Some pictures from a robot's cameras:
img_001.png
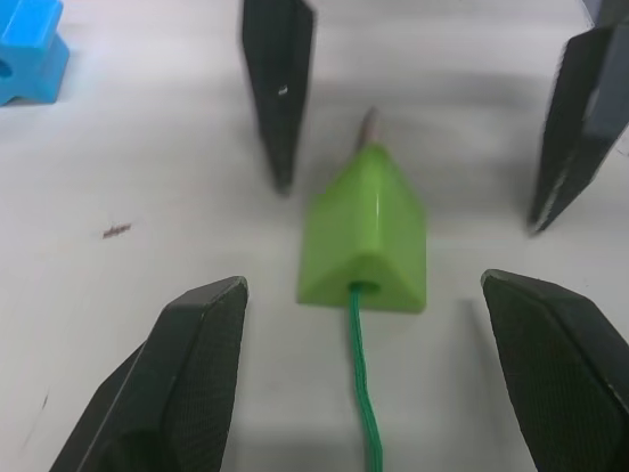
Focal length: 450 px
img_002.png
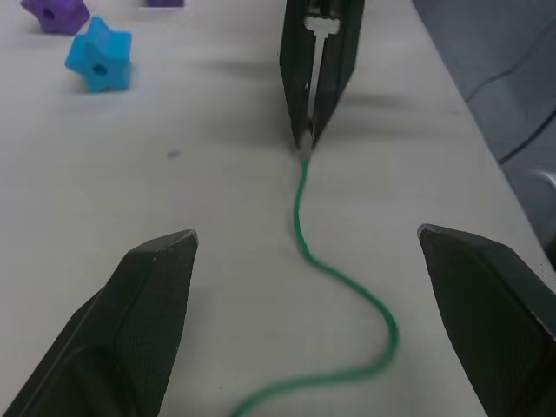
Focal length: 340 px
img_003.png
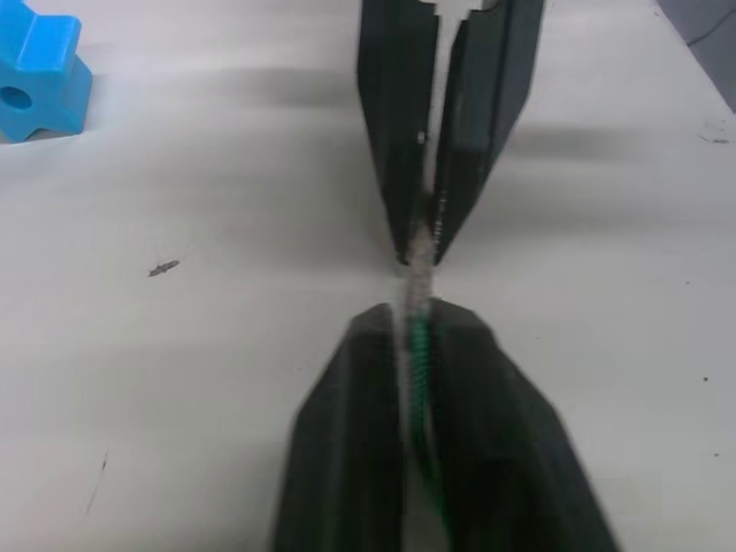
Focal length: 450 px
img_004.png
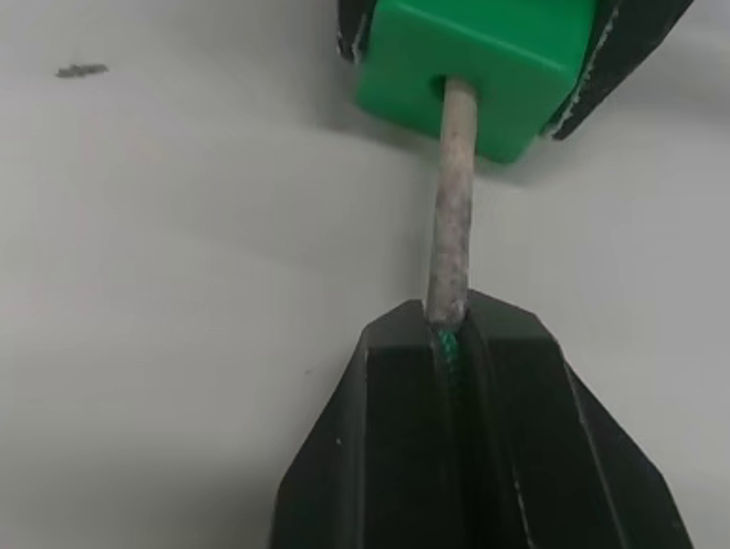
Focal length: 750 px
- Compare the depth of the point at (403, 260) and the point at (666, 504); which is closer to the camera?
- the point at (666, 504)
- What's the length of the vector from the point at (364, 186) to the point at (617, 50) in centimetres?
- about 4.1 centimetres
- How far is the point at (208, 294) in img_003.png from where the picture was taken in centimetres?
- about 10.7 centimetres
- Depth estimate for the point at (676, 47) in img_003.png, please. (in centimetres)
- about 15.5 centimetres
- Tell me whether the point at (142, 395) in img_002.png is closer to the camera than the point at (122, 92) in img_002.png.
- yes
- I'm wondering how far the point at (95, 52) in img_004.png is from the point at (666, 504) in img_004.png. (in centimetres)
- about 10.5 centimetres
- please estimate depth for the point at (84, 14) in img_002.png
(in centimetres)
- about 24.4 centimetres
